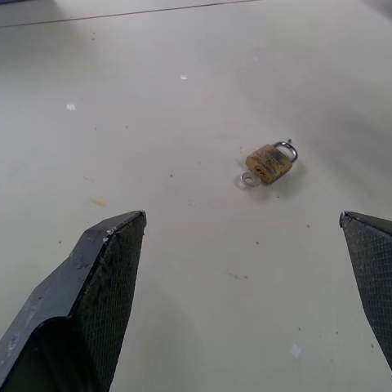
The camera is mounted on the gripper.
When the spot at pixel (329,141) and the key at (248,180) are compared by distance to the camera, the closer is the key at (248,180).
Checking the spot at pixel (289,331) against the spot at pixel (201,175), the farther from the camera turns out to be the spot at pixel (201,175).
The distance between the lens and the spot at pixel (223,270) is 6 in.
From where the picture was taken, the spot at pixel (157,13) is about 13 in away.
